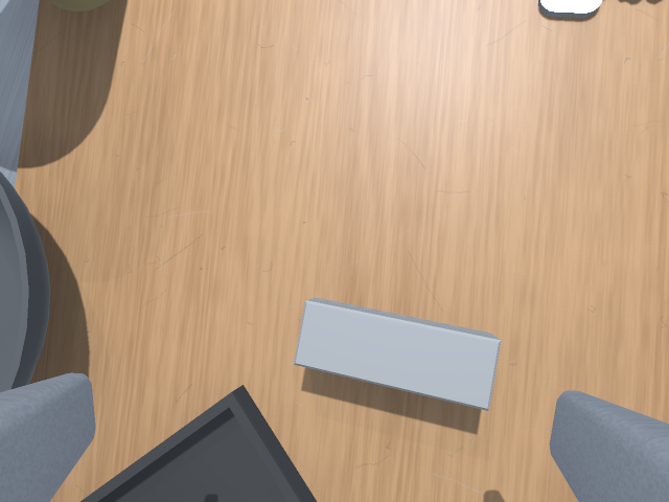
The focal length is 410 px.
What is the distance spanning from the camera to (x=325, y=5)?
0.613 ft

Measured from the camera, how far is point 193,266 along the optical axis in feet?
0.62

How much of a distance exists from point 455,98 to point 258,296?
0.12 metres

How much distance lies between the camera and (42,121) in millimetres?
211

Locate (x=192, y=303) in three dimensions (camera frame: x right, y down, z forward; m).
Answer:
(-0.065, 0.024, 0.189)

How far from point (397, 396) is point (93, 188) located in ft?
0.57

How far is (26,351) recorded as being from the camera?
0.16 metres

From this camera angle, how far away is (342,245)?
178mm

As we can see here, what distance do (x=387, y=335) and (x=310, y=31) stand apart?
139mm

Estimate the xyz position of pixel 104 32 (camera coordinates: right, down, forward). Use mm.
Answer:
(-116, -110, 208)

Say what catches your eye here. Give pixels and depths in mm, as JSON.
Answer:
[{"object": "block", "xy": [398, 351], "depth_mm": 149}]

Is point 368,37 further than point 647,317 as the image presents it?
Yes

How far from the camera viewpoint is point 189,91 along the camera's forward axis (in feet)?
0.65

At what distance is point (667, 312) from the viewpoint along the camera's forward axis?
0.15 metres

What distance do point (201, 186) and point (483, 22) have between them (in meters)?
0.14

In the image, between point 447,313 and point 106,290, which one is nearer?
point 447,313

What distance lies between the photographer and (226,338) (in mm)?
185
